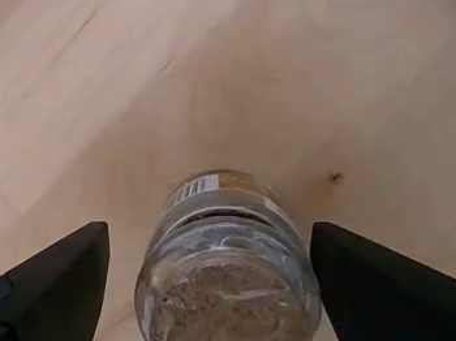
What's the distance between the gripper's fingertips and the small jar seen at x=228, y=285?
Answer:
29 millimetres
